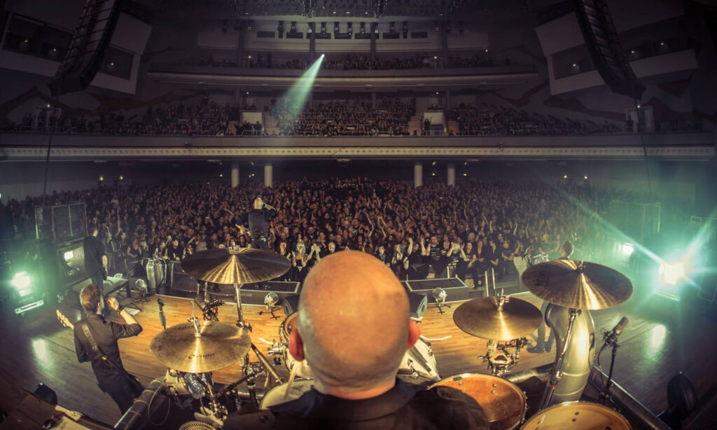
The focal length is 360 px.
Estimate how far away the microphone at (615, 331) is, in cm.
315.2
